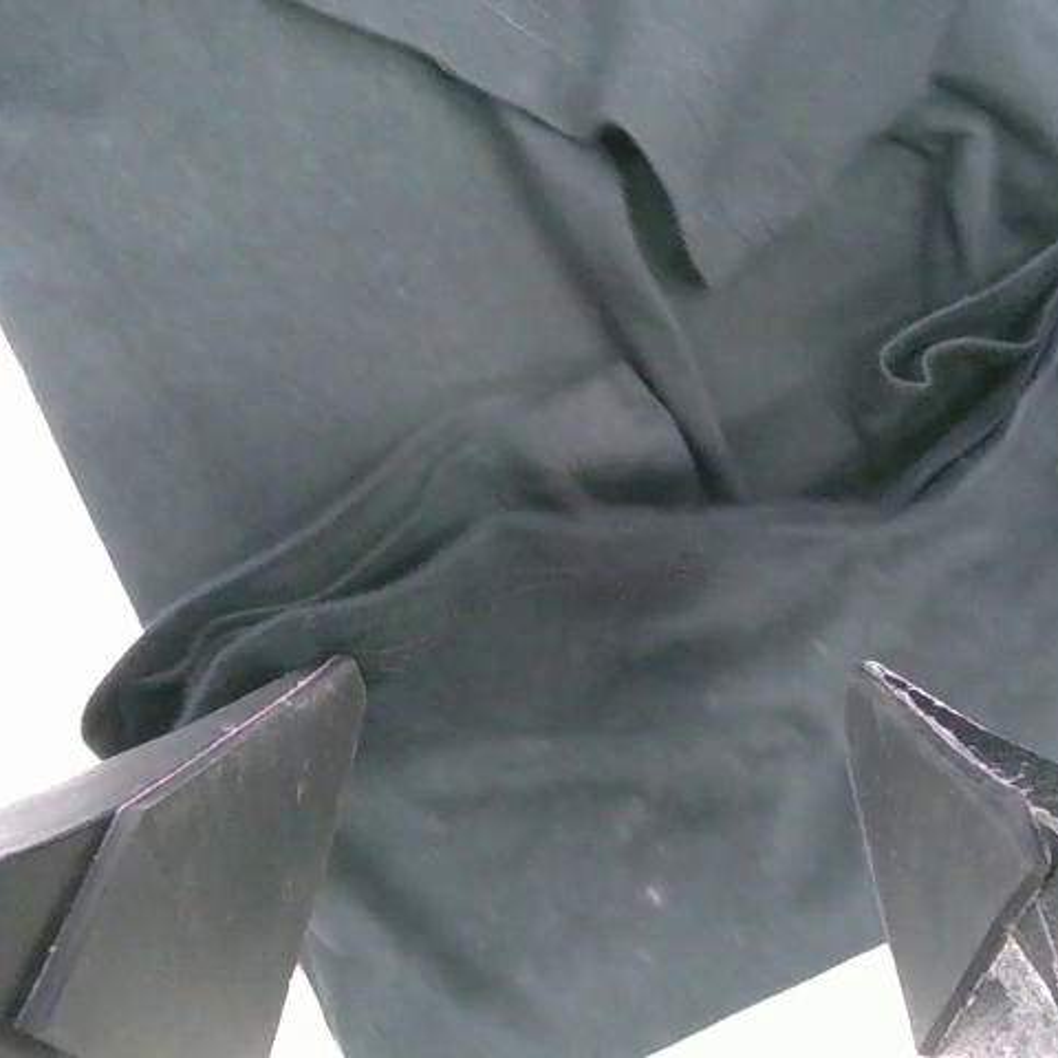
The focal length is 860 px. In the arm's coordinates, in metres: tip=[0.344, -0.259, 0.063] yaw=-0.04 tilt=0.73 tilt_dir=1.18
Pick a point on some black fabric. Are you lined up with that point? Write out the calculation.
Black fabric: pixel (600, 369)
Going straight down, the gripper lands at: (543, 610)
Error right in the picture ≈ 0.014 m
Error up in the picture ≈ 0.054 m
Picture right, in the arm's axes = (cos(yaw), sin(yaw)) = (cos(-0.04), sin(-0.04)) = (0.999, -0.040)
Picture up, in the arm's axes = (-sin(yaw), cos(yaw)) = (0.040, 0.999)
Move = error right × picture right + error up × picture up = 0.014 × (0.999, -0.040) + 0.054 × (0.040, 0.999) = (0.016, 0.053) m
Target = tip + move = (0.344, -0.259) + (0.016, 0.053) = (0.360, -0.206) m
Length of the move = √(0.016² + 0.053²) = 0.055 m
Lined up (within 0.02 m)? 0.055 ≥ 0.02, so no
